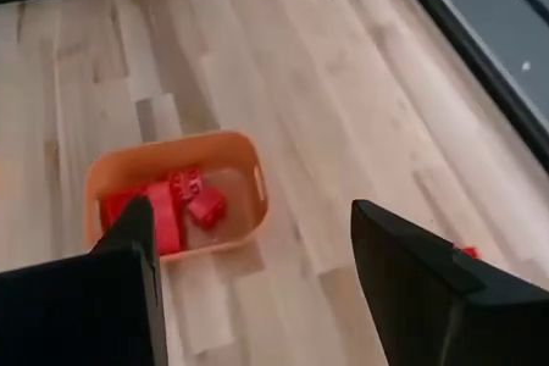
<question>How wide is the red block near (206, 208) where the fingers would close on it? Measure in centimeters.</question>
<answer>3.7 centimeters</answer>
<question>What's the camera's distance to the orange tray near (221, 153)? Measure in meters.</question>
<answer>0.403 meters</answer>
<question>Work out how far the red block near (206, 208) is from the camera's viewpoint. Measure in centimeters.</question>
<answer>37.7 centimeters</answer>
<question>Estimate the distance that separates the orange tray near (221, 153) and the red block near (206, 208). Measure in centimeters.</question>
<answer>5.9 centimeters</answer>
